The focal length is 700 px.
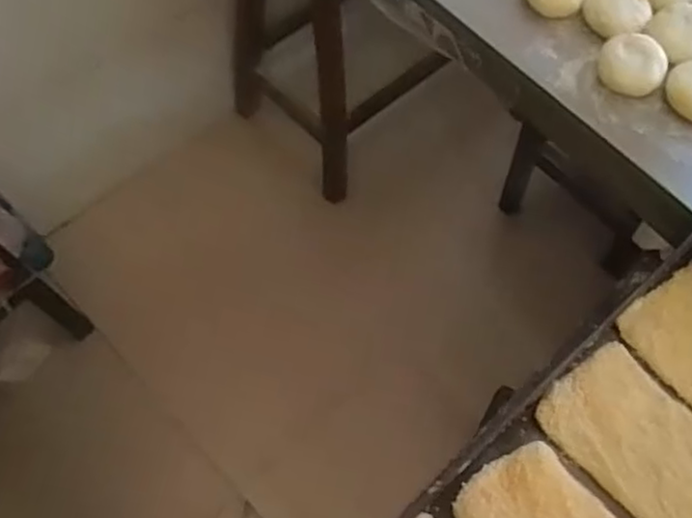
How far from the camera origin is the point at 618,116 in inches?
22.46

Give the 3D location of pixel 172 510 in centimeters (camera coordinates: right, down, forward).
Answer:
(-29.4, 43.3, 122.3)

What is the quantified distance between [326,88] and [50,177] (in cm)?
58.2

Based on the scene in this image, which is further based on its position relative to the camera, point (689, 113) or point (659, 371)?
point (689, 113)

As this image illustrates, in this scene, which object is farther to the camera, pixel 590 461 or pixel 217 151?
pixel 217 151

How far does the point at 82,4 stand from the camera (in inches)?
57.97

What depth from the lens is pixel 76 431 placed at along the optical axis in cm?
129.5

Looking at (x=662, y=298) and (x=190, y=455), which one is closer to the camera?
(x=662, y=298)

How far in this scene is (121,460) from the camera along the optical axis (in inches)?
49.75

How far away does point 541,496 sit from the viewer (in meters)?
0.46

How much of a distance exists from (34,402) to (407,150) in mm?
831

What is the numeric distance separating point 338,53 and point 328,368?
1.883 ft

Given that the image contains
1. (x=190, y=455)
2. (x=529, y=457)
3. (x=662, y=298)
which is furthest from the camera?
(x=190, y=455)

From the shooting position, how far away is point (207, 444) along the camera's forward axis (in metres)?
1.27

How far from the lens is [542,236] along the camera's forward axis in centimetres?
142.9

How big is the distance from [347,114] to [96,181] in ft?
1.78

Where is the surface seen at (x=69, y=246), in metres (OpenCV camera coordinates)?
(-0.543, -0.017, 1.526)

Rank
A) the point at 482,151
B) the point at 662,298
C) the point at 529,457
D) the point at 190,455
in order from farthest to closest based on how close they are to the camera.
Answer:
the point at 482,151 > the point at 190,455 > the point at 662,298 > the point at 529,457

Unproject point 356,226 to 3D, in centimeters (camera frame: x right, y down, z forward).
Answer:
(2.7, -6.5, 151.1)

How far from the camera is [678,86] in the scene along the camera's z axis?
1.856ft

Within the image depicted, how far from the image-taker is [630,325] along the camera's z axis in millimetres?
514

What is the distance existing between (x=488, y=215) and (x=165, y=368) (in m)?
0.71

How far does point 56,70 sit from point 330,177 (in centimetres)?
52.9
